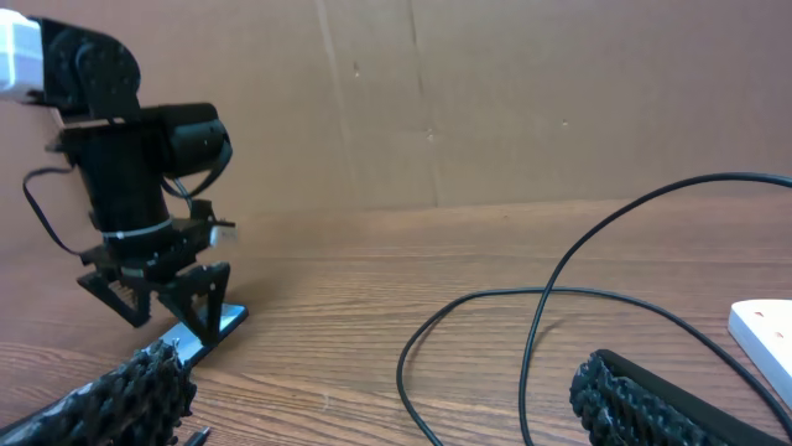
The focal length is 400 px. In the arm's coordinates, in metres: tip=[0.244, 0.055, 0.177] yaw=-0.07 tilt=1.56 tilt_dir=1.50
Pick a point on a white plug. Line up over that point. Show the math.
White plug: at (760, 317)
Going straight down, the gripper lands: below the image
Error right in the image ≈ 0.244 m
Error up in the image ≈ 0.163 m
Image right, in the arm's axes = (cos(yaw), sin(yaw)) = (cos(-0.07), sin(-0.07)) = (0.998, -0.070)
Image up, in the arm's axes = (-sin(yaw), cos(yaw)) = (0.070, 0.998)
Move = error right × image right + error up × image up = 0.244 × (0.998, -0.070) + 0.163 × (0.070, 0.998) = (0.255, 0.146) m
Target = tip + move = (0.244, 0.055) + (0.255, 0.146) = (0.499, 0.201) m
Length of the move = √(0.255² + 0.146²) = 0.294 m
Lined up already (within 0.02 m)? 0.294 ≥ 0.02, so no
